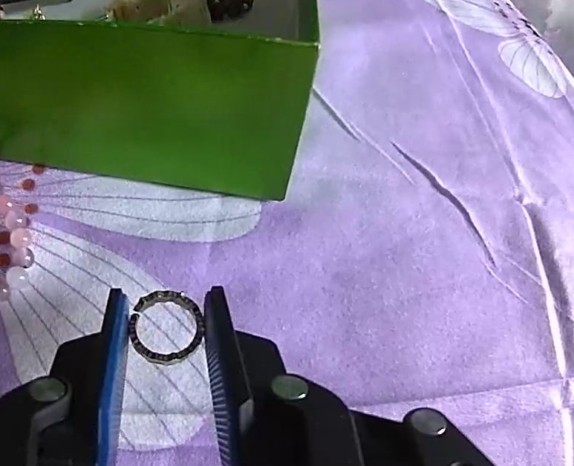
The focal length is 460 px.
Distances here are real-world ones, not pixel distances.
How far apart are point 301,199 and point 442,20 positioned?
0.237 m

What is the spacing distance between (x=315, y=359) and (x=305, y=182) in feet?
0.258

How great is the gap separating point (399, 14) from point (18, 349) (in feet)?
1.080

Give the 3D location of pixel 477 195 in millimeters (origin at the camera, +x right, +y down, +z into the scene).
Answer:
(96, -16, 215)

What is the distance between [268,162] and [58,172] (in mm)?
91

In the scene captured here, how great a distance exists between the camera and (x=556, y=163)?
0.244m

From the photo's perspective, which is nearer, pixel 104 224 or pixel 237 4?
pixel 104 224

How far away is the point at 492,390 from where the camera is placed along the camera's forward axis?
0.513ft

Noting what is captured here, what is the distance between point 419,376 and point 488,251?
71 millimetres

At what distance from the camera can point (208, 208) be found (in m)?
0.182

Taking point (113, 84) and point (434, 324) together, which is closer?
point (113, 84)

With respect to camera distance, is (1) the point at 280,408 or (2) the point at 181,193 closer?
(1) the point at 280,408

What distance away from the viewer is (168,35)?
0.408 feet

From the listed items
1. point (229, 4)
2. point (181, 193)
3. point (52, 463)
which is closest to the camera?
point (52, 463)

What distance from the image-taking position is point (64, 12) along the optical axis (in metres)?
0.251

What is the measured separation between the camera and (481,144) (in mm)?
239

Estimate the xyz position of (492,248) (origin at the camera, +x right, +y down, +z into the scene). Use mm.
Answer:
(96, 9, 196)

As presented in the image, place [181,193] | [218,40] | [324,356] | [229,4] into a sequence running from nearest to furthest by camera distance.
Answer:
[218,40]
[324,356]
[181,193]
[229,4]

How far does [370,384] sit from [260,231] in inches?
2.86

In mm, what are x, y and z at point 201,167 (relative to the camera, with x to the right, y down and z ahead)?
(-33, -25, 173)

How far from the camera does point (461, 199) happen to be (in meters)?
0.211

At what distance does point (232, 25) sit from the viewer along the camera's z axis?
10.35 inches

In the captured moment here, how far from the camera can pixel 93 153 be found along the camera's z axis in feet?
0.551
